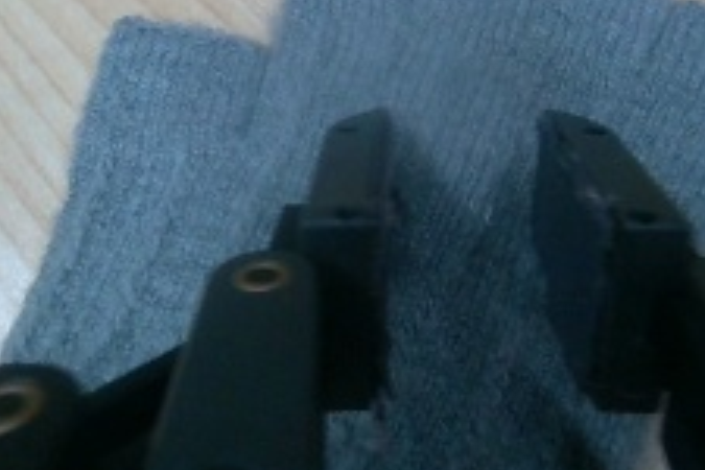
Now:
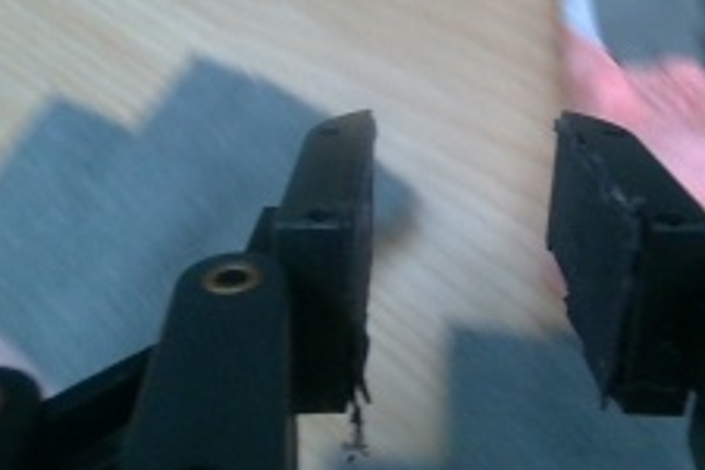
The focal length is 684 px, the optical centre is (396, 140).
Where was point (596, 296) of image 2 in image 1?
on the gripper
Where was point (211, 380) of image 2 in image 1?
on the gripper
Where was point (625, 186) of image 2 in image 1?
on the gripper
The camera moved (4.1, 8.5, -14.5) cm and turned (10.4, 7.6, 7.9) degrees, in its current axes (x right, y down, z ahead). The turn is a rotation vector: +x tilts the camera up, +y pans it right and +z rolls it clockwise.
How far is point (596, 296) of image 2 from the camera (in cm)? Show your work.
Match in image 1: it moves with the camera, so can't triangulate
Depth ≈ 8.1 cm
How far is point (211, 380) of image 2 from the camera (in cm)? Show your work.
Match in image 1: it moves with the camera, so can't triangulate
Depth ≈ 5.6 cm
